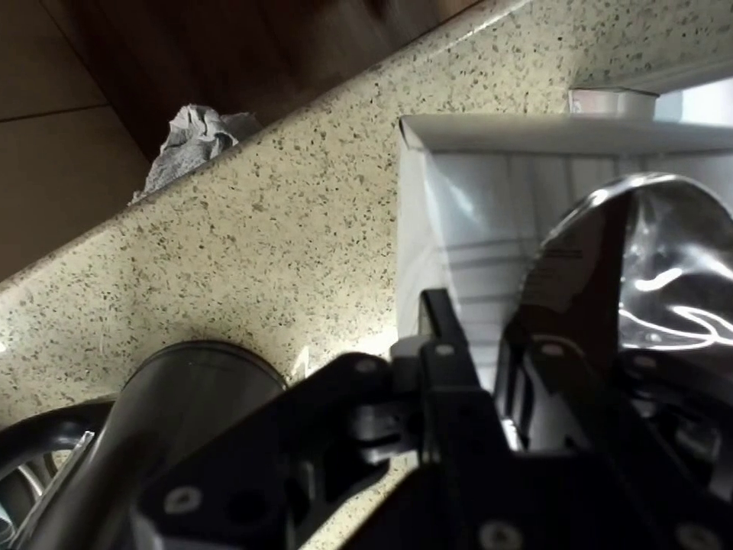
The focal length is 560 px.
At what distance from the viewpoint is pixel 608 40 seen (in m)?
0.391

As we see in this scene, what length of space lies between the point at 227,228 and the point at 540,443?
0.356 m

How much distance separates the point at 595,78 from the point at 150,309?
0.385 meters

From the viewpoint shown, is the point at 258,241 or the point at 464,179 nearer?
the point at 464,179

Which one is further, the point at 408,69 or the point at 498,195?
the point at 408,69

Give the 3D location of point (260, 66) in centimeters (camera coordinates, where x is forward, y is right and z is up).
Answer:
(119.8, -22.6, 44.6)

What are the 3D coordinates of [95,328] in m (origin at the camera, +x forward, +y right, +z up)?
(0.467, -0.226, -0.044)

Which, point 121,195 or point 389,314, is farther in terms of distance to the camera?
point 121,195

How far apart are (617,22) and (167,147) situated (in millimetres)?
415

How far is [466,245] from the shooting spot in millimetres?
153

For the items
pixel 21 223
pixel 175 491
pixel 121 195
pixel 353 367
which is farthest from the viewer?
pixel 121 195

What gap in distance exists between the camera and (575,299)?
0.521 feet

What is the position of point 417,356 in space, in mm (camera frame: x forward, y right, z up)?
(129, 12, -19)

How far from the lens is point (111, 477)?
1.105 feet

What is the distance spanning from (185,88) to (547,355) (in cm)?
123.9

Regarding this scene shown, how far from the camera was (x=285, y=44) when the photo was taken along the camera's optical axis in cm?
118.3

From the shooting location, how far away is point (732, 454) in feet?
0.340

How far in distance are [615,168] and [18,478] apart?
52.6 centimetres

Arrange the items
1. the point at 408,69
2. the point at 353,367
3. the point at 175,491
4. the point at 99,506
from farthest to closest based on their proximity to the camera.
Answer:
the point at 408,69, the point at 99,506, the point at 353,367, the point at 175,491

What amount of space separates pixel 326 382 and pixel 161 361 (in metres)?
0.372

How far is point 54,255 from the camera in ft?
1.474

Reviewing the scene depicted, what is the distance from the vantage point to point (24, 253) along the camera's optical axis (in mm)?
702

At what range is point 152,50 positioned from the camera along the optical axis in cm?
118.3
